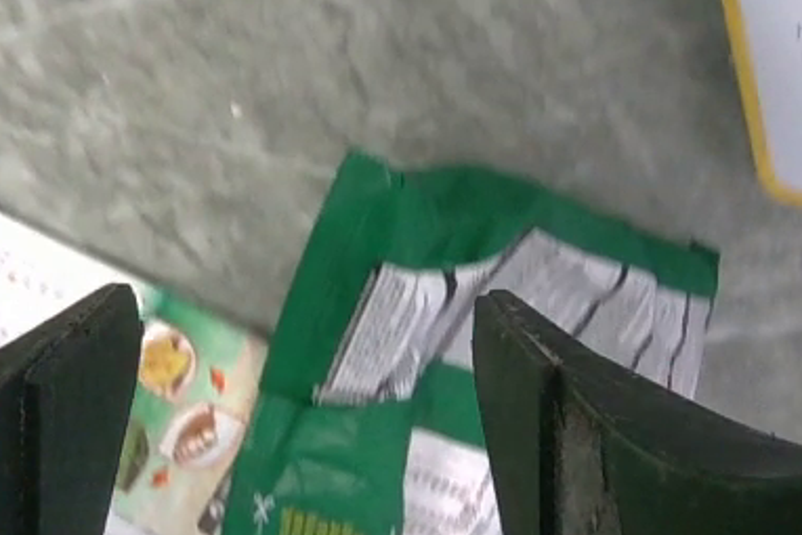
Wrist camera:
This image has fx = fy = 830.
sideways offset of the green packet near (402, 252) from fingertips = 2 cm to the right
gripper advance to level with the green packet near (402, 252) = 5 cm
